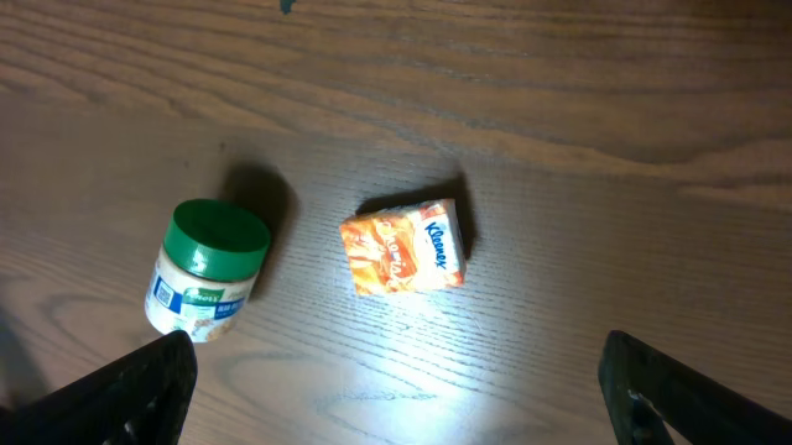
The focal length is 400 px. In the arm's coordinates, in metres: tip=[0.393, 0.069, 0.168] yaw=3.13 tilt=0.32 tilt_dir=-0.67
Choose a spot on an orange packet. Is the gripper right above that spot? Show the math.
Orange packet: pixel (402, 241)
Spot straight below the gripper: (459, 219)
Gap right in the image ≈ -0.033 m
Gap up in the image ≈ -0.013 m
Image right, in the arm's axes = (cos(yaw), sin(yaw)) = (cos(3.13), sin(3.13)) = (-1.000, 0.012)
Image up, in the arm's axes = (-sin(yaw), cos(yaw)) = (-0.012, -1.000)
Move = gap right × image right + gap up × image up = -0.033 × (-1.000, 0.012) + (-0.013) × (-0.012, -1.000) = (0.033, 0.013) m
New position = tip + move = (0.393, 0.069) + (0.033, 0.013) = (0.426, 0.082) m
Length of the move = √(0.033² + 0.013²) = 0.035 m
Lined up (within 0.02 m)? 0.035 ≥ 0.02, so no
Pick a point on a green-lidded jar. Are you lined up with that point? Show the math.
Green-lidded jar: pixel (215, 245)
Spot straight below the gripper: (459, 219)
Gap right in the image ≈ -0.149 m
Gap up in the image ≈ -0.019 m
Image right, in the arm's axes = (cos(yaw), sin(yaw)) = (cos(3.13), sin(3.13)) = (-1.000, 0.012)
Image up, in the arm's axes = (-sin(yaw), cos(yaw)) = (-0.012, -1.000)
Move = gap right × image right + gap up × image up = -0.149 × (-1.000, 0.012) + (-0.019) × (-0.012, -1.000) = (0.149, 0.017) m
New position = tip + move = (0.393, 0.069) + (0.149, 0.017) = (0.542, 0.086) m
Length of the move = √(0.149² + 0.017²) = 0.150 m
Lined up (within 0.02 m)? 0.150 ≥ 0.02, so no
